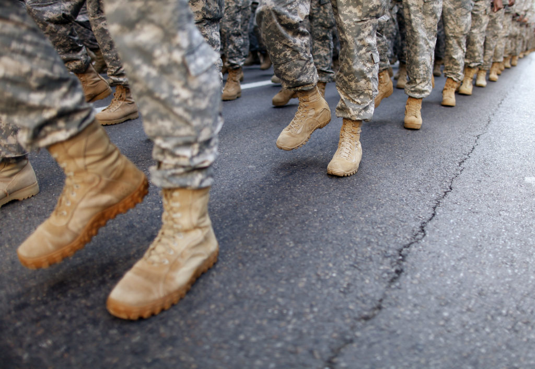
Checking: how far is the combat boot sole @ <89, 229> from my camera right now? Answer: Maybe 84.5 cm.
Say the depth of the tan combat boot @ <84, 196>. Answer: Maybe 83.6 cm.
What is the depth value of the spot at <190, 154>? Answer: Somewhere near 77.6 cm.
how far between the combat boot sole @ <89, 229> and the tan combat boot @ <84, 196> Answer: Looks like 6.2 cm.
